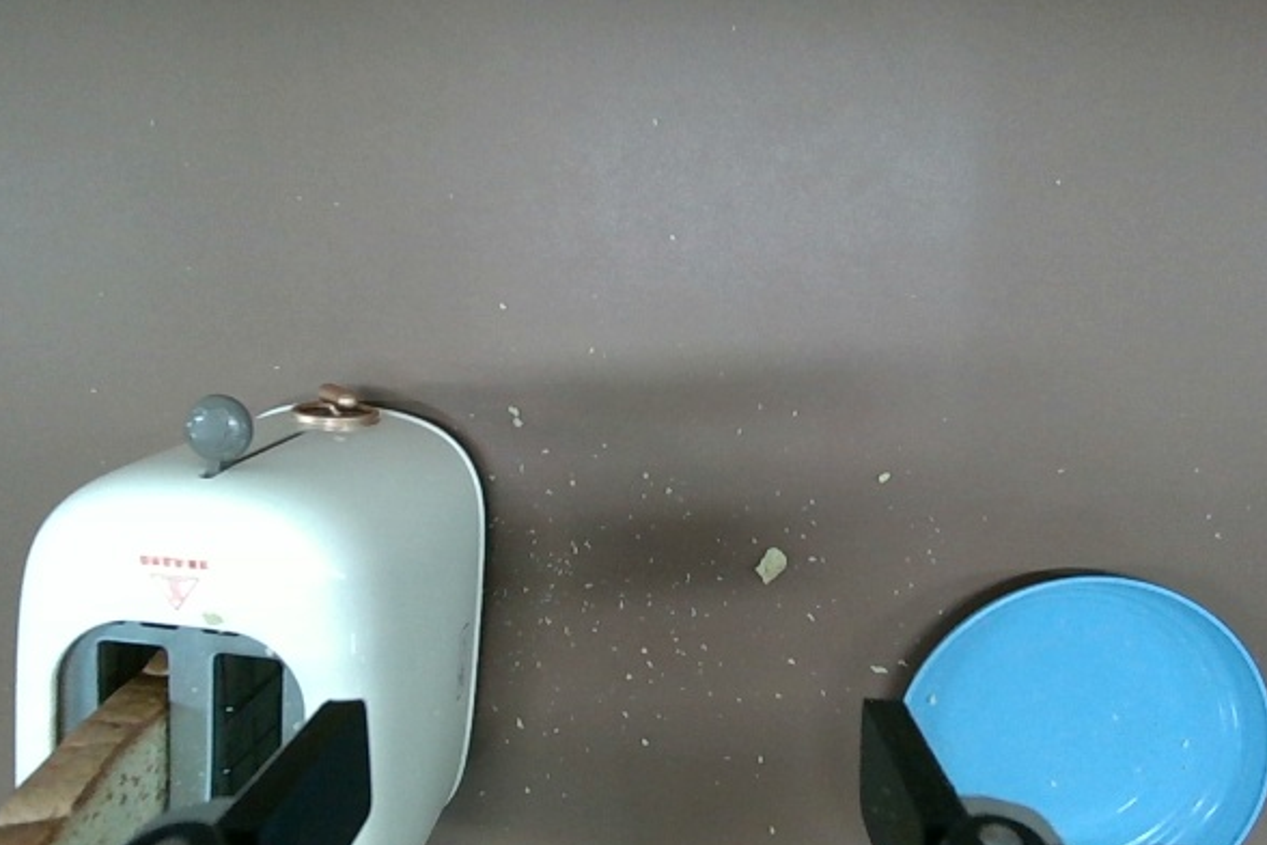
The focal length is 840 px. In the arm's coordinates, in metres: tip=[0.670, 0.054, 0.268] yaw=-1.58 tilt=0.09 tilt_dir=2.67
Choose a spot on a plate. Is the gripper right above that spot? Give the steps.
Plate: pixel (1097, 703)
Where the gripper would land: (673, 430)
Gap right in the image ≈ 0.227 m
Gap up in the image ≈ -0.153 m
Image right, in the arm's axes = (cos(yaw), sin(yaw)) = (cos(-1.58), sin(-1.58)) = (-0.009, -1.000)
Image up, in the arm's axes = (-sin(yaw), cos(yaw)) = (1.000, -0.009)
Move = gap right × image right + gap up × image up = 0.227 × (-0.009, -1.000) + (-0.153) × (1.000, -0.009) = (-0.155, -0.226) m
Goal = tip + move = (0.670, 0.054) + (-0.155, -0.226) = (0.515, -0.172) m
Distance to move = √((-0.155)² + (-0.226)²) = 0.274 m
Lined up (within 0.02 m)? 0.274 ≥ 0.02, so no
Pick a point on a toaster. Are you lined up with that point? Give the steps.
Toaster: pixel (298, 563)
Where the gripper would land: (673, 430)
Gap right in the image ≈ -0.122 m
Gap up in the image ≈ -0.012 m
Image right, in the arm's axes = (cos(yaw), sin(yaw)) = (cos(-1.58), sin(-1.58)) = (-0.009, -1.000)
Image up, in the arm's axes = (-sin(yaw), cos(yaw)) = (1.000, -0.009)
Move = gap right × image right + gap up × image up = -0.122 × (-0.009, -1.000) + (-0.012) × (1.000, -0.009) = (-0.011, 0.122) m
Goal = tip + move = (0.670, 0.054) + (-0.011, 0.122) = (0.659, 0.176) m
Distance to move = √((-0.011)² + 0.122²) = 0.122 m
Lined up (within 0.02 m)? 0.122 ≥ 0.02, so no
